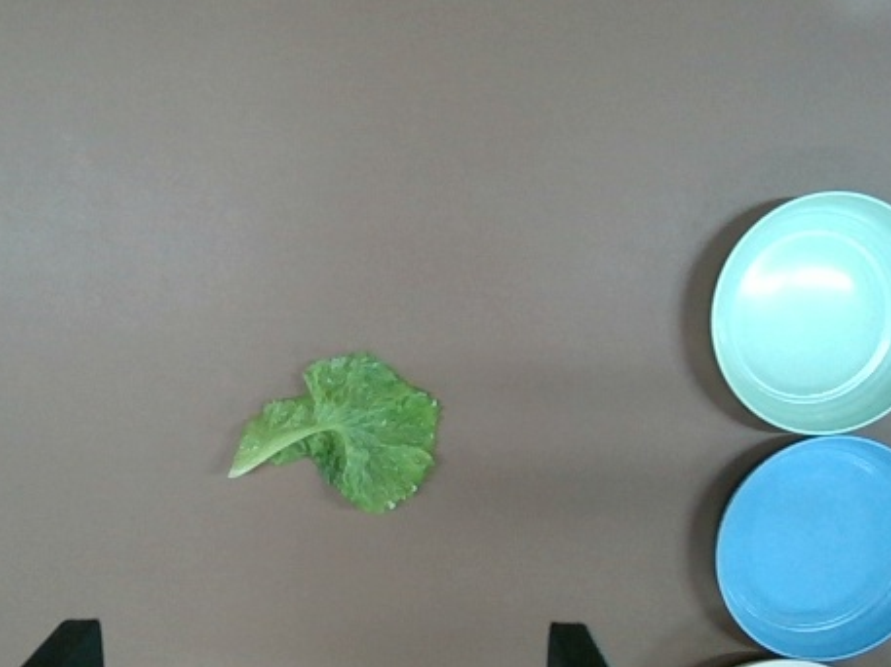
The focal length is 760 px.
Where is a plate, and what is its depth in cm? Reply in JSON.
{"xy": [827, 295], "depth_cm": 62.8}
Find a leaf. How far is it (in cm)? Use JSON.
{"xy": [363, 422], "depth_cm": 61.0}
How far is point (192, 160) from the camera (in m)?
0.595
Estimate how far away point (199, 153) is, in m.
0.594
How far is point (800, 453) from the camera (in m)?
0.635
